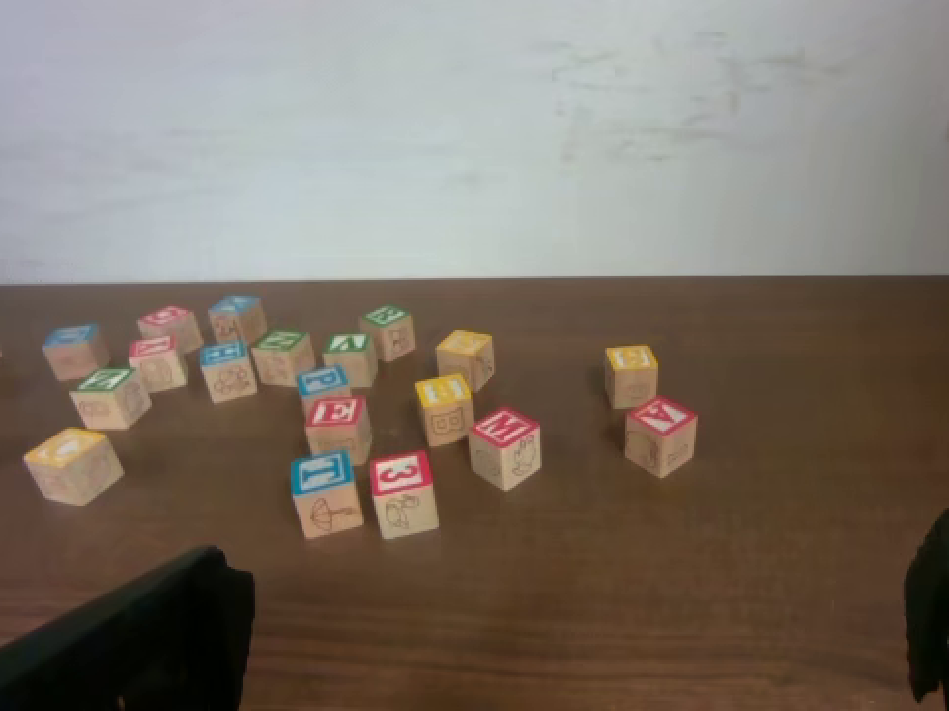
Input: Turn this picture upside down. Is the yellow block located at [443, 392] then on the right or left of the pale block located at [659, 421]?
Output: right
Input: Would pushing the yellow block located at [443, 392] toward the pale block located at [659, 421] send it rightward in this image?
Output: yes
